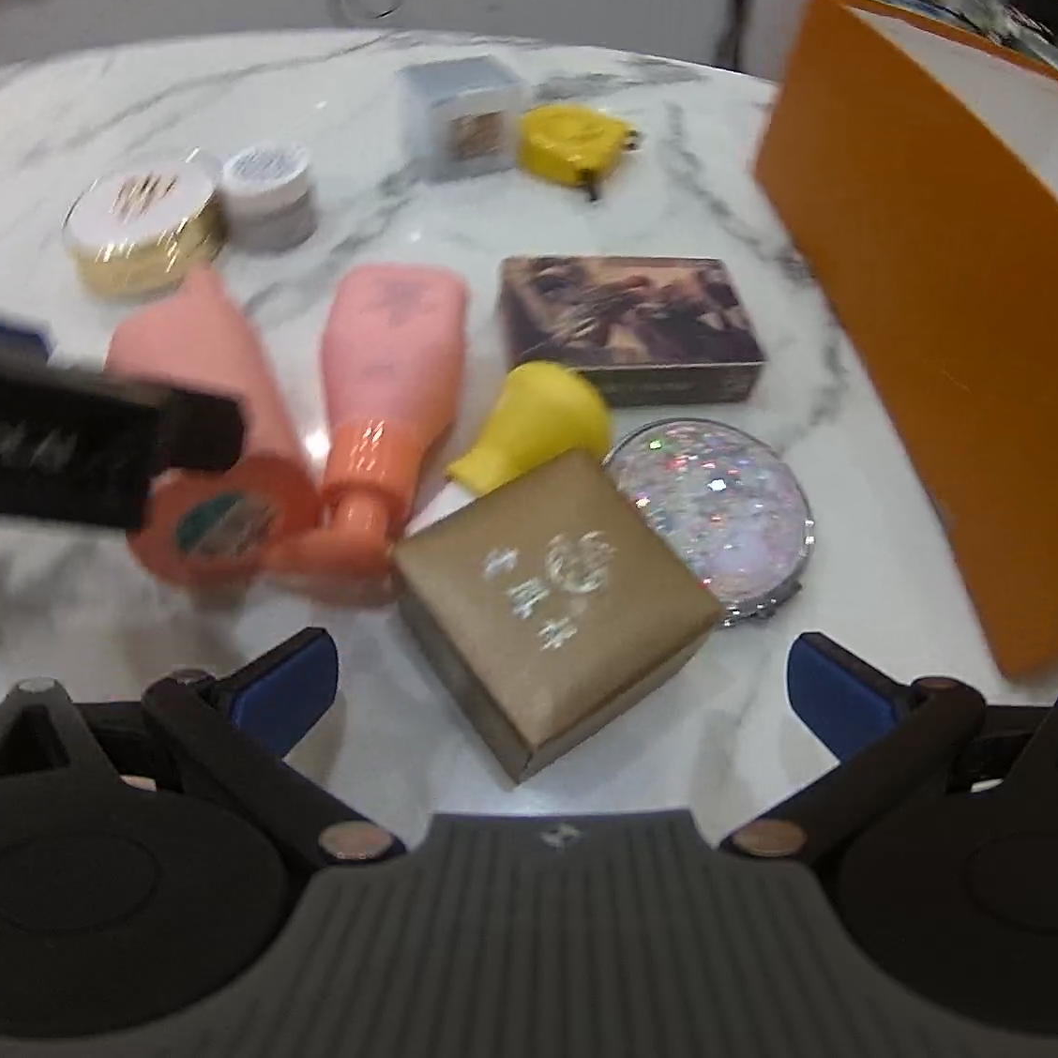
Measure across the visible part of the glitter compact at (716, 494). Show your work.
Physical size ≈ 7.0 cm
Endpoints: (658, 421), (795, 592)
Size in pixels = √((795 − 658)² + (592 − 421)²) = 219 px
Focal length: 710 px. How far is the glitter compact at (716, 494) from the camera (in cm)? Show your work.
Depth = focal length × physical size ÷ size in pixels = 710 × 7.0 ÷ 219 = 22.7 cm
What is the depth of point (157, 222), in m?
0.237
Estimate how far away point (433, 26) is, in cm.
115.8
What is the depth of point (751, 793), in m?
0.175
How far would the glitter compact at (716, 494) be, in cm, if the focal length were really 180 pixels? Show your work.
Depth = focal length × physical size ÷ size in pixels = 180 × 7.0 ÷ 219 = 5.8 cm
